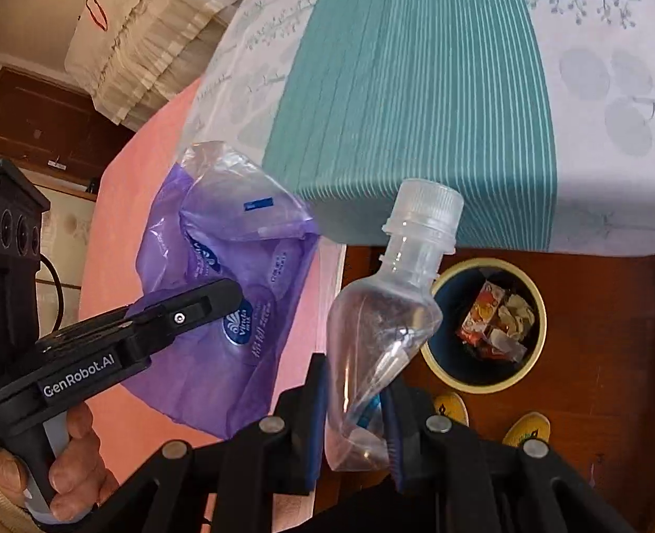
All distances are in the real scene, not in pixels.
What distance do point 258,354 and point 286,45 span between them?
0.331 metres

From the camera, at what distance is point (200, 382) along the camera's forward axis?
155 millimetres

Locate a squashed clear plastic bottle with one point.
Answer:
[389,315]

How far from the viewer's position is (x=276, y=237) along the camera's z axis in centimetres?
14.7

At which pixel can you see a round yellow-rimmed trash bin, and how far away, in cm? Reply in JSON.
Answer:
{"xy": [484, 326], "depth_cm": 60.6}

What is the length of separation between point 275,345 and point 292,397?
6.6cm

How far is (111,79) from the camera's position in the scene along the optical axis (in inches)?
54.24

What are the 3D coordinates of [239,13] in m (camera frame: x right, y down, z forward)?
(-0.175, -0.469, 0.448)

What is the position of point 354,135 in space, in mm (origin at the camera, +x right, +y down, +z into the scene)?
(18, -94, 217)

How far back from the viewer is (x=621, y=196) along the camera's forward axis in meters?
0.113

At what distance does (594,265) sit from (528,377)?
1.051 feet

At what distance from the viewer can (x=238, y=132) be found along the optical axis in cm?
31.8

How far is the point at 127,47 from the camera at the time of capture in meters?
1.138

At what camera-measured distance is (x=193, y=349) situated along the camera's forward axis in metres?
0.153

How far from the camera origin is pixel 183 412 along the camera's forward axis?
6.05 inches

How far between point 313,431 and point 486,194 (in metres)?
0.153

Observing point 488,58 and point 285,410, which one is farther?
point 488,58

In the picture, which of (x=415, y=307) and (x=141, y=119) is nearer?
(x=415, y=307)

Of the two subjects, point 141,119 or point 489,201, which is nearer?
point 489,201
